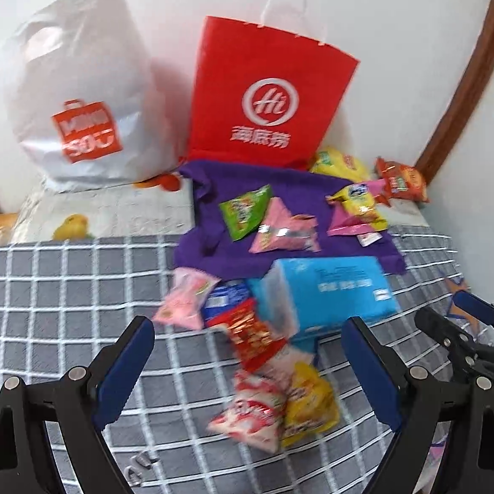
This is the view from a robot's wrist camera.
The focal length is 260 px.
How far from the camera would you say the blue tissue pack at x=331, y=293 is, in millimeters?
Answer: 269 mm
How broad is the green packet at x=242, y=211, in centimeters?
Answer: 6.4 cm
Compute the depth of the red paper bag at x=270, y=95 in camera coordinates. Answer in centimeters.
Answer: 34.0 cm
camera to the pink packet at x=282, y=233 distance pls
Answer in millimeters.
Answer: 337 mm
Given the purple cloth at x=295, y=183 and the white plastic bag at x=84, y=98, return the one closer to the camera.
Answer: the white plastic bag
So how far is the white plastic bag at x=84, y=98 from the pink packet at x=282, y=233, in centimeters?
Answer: 31.3 cm
